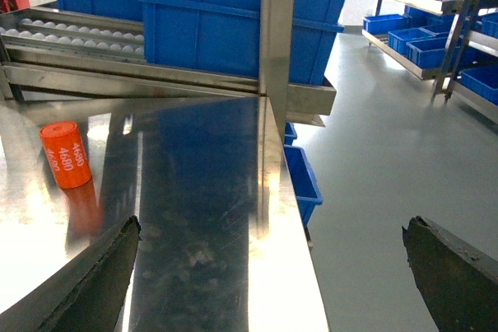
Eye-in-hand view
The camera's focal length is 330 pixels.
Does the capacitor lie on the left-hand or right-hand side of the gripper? Left.
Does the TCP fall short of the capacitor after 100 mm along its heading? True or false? True.
